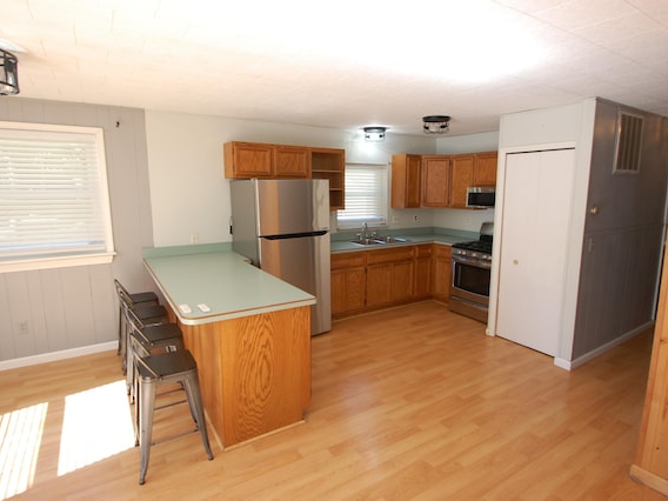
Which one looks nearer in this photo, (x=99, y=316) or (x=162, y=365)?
(x=162, y=365)

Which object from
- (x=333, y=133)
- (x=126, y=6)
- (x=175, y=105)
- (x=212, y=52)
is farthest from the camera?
(x=333, y=133)

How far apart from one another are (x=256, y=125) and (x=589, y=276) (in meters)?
3.76

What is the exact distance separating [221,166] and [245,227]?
0.78 metres

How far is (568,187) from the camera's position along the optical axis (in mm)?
3381

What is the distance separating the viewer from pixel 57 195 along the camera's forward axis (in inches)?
143

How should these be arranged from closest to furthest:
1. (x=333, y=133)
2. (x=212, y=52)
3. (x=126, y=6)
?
(x=126, y=6)
(x=212, y=52)
(x=333, y=133)

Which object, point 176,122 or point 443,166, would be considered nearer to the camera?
point 176,122

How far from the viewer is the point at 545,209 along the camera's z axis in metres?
3.62

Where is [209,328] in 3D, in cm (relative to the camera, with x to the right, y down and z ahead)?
(-81, 51, 258)

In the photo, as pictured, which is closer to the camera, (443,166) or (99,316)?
(99,316)

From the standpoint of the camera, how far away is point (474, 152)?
5324 mm

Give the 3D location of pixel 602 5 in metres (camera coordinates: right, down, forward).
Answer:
(1.11, -1.01, 1.56)

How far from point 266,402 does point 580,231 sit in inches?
116

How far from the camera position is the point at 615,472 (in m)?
2.22

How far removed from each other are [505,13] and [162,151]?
341 centimetres

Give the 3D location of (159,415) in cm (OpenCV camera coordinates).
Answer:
(-127, 121, 290)

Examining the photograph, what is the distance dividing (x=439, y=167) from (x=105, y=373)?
4536mm

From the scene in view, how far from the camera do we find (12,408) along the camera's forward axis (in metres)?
2.99

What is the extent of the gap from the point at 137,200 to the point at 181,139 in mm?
767

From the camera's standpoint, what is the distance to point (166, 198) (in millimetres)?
4093

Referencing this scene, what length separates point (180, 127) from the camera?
4059mm

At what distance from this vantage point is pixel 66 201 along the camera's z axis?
368cm
